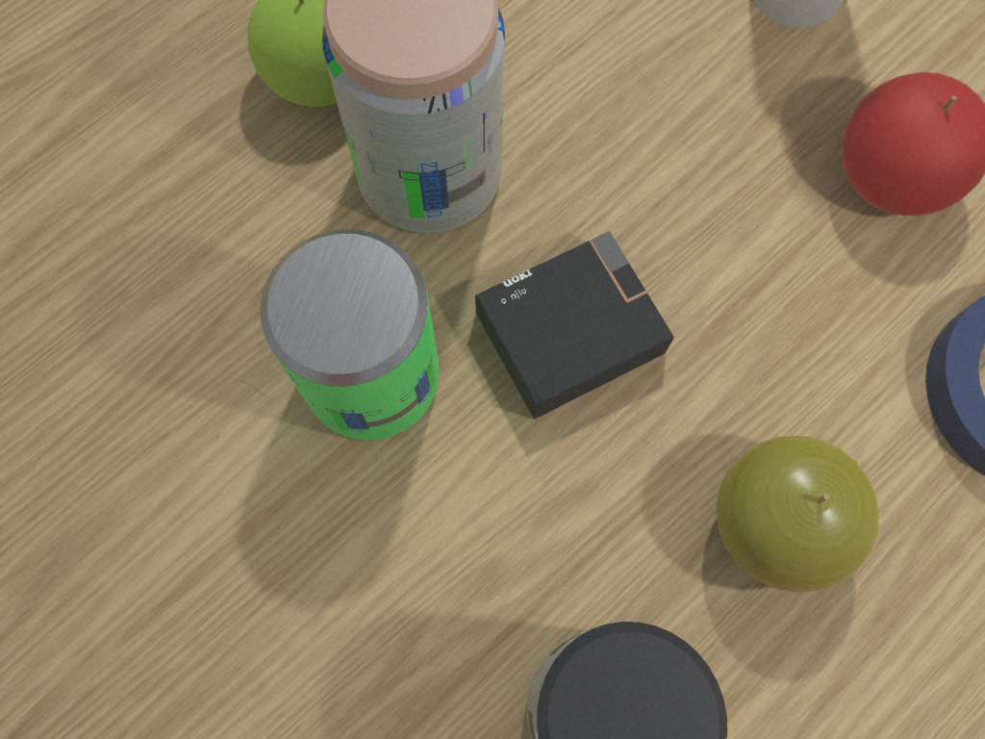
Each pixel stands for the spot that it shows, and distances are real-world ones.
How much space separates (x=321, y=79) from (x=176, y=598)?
0.942 ft

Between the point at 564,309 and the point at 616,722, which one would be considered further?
the point at 564,309

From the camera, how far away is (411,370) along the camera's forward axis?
43.7 centimetres

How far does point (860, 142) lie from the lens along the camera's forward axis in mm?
515

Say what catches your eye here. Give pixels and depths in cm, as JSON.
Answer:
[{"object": "jar", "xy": [420, 105], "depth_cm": 42.7}, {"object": "can", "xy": [353, 332], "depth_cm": 41.6}]

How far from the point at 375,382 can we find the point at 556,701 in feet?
0.497

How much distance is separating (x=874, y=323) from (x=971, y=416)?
7.2cm

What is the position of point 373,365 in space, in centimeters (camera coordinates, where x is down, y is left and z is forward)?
(-0.2, 5.1, 41.1)

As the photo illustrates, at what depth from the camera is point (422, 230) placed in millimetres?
541

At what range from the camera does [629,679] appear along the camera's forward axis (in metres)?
0.373

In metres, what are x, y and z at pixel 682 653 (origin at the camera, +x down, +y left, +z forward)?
(0.111, -0.074, 0.376)

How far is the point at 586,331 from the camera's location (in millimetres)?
503

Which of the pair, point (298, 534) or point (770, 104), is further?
point (770, 104)

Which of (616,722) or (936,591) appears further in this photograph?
(936,591)

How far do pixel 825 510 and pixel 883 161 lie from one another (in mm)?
196

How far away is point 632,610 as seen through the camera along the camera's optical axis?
488 mm

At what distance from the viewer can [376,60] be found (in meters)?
0.414

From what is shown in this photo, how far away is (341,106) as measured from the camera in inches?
17.97
